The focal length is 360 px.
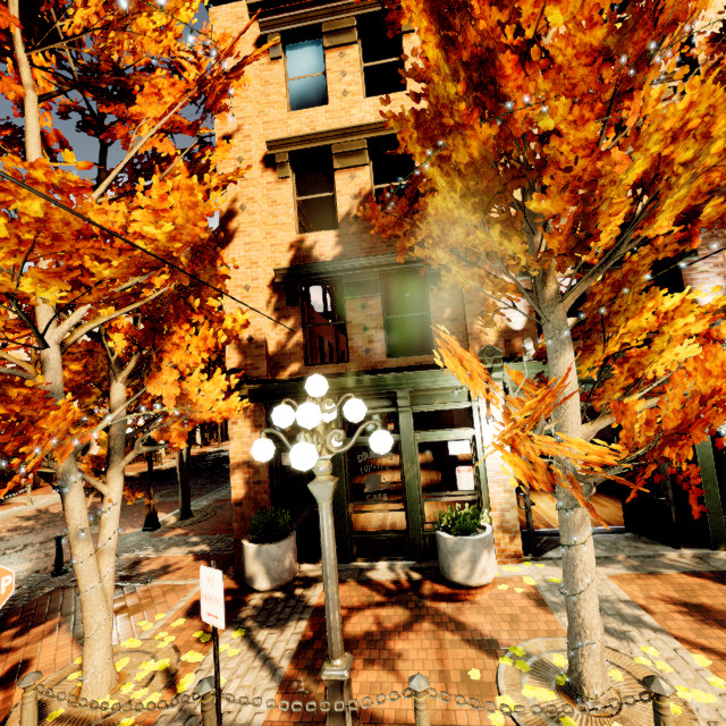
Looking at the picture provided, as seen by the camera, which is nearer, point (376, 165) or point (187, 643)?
point (187, 643)

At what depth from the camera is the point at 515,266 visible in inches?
132

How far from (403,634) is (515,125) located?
6454mm

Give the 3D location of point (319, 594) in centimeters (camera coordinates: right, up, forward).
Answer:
(-78, -413, 646)

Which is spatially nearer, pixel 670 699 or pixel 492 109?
pixel 492 109

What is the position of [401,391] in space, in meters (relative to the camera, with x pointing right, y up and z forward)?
(0.79, -0.60, 7.50)

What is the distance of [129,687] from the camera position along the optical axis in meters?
4.61

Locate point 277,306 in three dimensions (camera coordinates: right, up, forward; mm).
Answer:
(-1923, 1260, 8148)

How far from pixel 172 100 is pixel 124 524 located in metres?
12.9

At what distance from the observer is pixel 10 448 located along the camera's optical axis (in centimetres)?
368

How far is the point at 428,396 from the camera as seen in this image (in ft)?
24.9

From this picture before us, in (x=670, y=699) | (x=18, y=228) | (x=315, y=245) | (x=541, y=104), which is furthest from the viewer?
(x=315, y=245)

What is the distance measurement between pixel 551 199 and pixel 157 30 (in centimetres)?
666

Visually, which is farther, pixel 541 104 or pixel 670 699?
pixel 670 699

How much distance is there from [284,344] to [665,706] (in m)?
7.36

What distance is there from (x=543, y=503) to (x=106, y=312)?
438 inches

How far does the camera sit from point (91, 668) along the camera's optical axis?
177 inches

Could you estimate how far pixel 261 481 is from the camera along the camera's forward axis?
7.71m

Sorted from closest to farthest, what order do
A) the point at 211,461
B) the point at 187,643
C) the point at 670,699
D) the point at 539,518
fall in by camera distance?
the point at 670,699, the point at 187,643, the point at 539,518, the point at 211,461

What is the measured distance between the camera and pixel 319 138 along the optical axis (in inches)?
321

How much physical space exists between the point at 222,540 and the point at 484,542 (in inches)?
268

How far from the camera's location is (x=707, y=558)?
21.6 feet

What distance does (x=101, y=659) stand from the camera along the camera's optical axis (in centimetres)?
455
